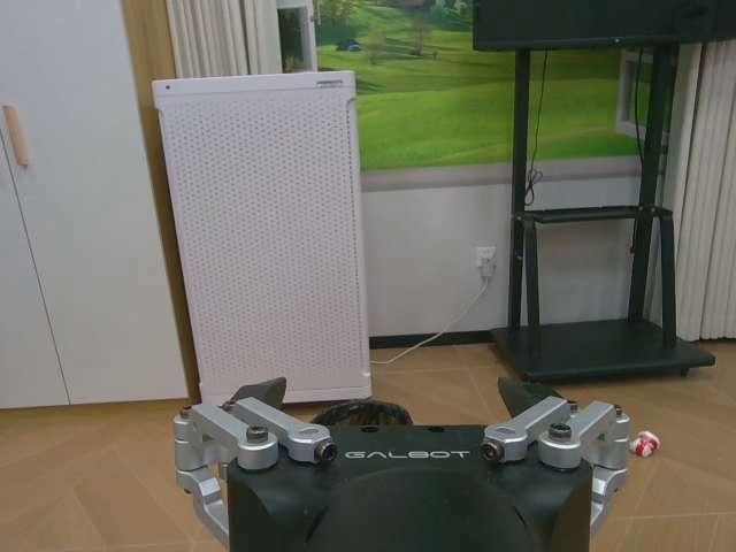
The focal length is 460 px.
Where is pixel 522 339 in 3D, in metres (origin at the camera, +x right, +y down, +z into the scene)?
(0.618, 0.227, 1.828)

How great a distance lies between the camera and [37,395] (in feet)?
4.952

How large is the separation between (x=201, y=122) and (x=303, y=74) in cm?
31.2

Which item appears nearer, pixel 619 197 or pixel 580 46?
pixel 580 46

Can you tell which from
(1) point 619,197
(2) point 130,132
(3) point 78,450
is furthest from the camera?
(1) point 619,197

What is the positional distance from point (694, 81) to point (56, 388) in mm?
2477

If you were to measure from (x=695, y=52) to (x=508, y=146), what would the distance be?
0.703 meters

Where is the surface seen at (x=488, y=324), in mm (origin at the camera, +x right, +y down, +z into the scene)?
(527, 183, 2016)

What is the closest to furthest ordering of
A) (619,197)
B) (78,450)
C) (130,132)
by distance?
(130,132)
(78,450)
(619,197)

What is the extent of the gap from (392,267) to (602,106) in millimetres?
1041

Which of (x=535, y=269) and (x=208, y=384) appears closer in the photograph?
(x=208, y=384)

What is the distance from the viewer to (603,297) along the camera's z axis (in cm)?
199.4

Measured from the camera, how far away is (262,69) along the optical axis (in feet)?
5.035

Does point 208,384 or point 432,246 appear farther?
point 432,246

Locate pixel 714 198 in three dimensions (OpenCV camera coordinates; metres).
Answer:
(1.332, -0.329, 1.732)

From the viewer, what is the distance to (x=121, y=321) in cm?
144.3

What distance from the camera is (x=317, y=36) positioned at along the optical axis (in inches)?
66.14

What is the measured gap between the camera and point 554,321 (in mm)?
2020

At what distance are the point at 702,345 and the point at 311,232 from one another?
170.2 cm

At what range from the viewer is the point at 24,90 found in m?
1.244

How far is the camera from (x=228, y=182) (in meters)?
1.306

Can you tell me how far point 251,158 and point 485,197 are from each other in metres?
0.993

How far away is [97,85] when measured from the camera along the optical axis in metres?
1.248
